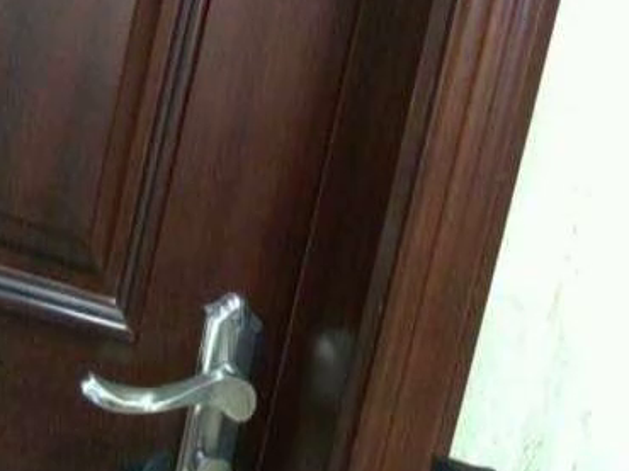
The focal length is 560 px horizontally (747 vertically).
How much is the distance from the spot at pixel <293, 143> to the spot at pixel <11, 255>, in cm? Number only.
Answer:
20.2
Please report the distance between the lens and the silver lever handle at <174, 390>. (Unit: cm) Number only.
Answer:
34.4
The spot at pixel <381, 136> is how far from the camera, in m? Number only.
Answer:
0.374
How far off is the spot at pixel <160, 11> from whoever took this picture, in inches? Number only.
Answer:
14.5
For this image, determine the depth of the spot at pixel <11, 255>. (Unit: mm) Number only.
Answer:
338
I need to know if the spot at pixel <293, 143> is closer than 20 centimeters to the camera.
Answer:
No
